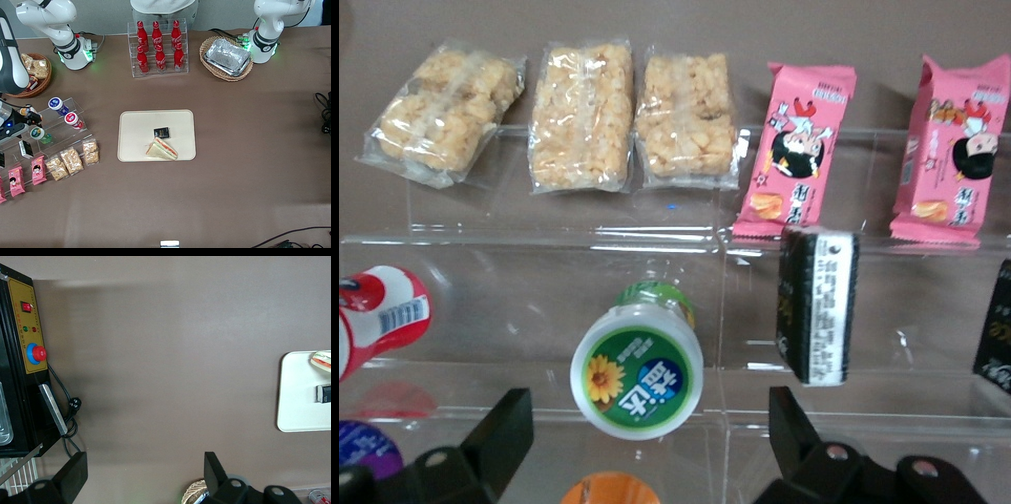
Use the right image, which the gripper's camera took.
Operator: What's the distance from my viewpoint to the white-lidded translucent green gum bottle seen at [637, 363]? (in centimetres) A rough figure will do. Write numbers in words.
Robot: seventeen centimetres
